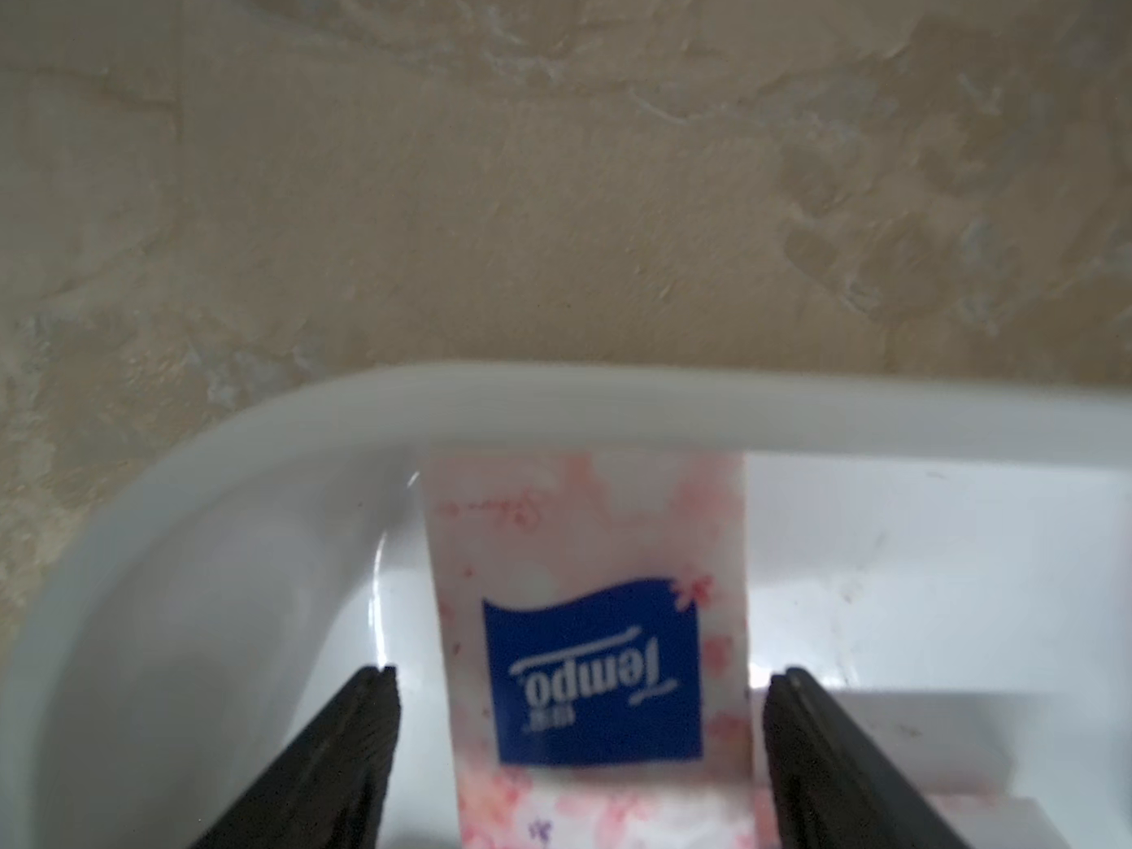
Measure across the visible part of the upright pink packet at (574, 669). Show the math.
Physical size: about 4.5 cm
Endpoints: (446, 675), (745, 663)
Size in pixels = sqrt((745 - 446)^2 + (675 - 663)^2) = 299 px
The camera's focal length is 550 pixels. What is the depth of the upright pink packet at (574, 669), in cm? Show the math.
Distance from the camera = focal length * physical size / size in pixels = 550 * 4.5 / 299 = 8.3 cm
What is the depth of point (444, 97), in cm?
9.8
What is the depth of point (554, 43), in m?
0.096
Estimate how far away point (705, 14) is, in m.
0.094
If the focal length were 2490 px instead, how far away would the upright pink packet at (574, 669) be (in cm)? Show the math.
Distance from the camera = focal length * physical size / size in pixels = 2490 * 4.5 / 299 = 37.5 cm
